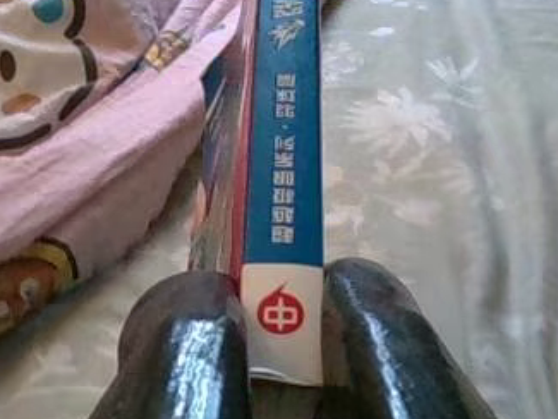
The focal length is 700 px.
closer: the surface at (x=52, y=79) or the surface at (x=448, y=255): the surface at (x=448, y=255)
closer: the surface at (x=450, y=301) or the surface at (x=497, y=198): the surface at (x=450, y=301)
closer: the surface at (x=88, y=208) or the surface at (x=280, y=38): the surface at (x=280, y=38)
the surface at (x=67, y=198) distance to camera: 39.6 cm
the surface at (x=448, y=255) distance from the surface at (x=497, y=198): 7.1 cm
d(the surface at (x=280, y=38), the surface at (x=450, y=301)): 29.5 cm
